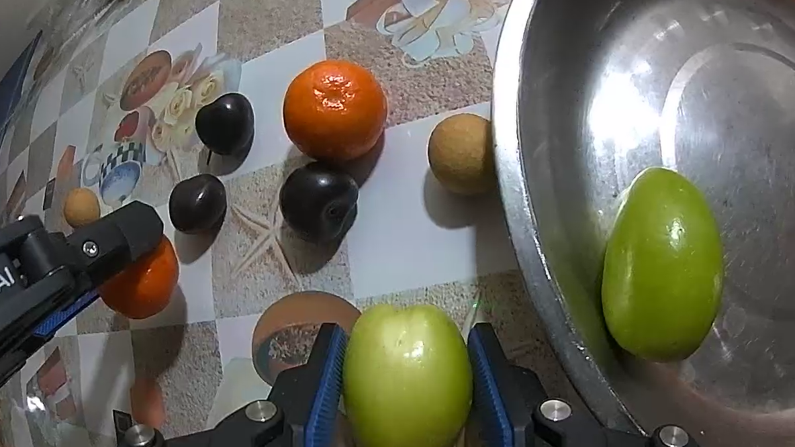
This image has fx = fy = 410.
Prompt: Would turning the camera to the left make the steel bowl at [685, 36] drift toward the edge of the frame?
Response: yes

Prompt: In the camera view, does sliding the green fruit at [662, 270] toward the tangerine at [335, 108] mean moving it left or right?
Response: left

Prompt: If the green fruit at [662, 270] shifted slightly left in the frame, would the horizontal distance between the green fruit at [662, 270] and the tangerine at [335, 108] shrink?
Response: yes

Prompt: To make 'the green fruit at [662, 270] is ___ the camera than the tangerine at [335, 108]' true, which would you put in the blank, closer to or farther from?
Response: closer to

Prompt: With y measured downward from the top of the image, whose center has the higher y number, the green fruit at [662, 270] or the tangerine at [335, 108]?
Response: the green fruit

